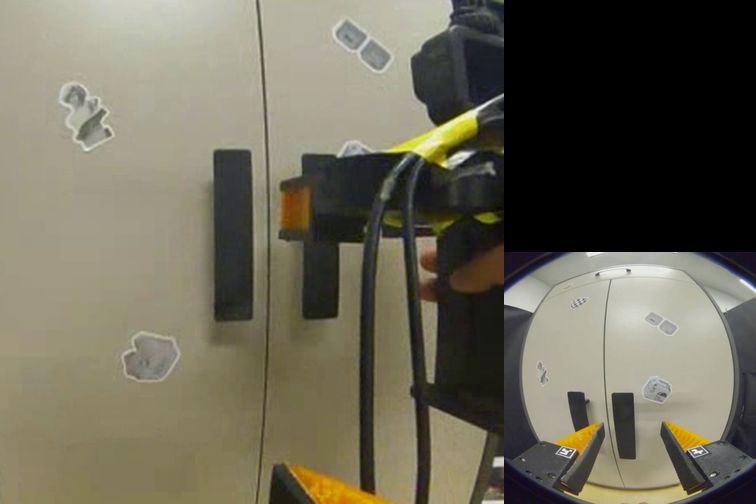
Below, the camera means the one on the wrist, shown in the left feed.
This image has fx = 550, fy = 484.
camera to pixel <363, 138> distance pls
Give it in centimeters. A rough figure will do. 46 centimeters
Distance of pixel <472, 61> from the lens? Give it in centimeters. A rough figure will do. 23 centimeters
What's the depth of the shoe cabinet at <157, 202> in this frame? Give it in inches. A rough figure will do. 17 inches
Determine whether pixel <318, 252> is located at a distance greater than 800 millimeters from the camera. No
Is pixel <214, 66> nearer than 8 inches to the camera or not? No
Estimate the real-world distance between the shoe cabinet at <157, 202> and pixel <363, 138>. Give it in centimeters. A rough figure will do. 19 centimeters
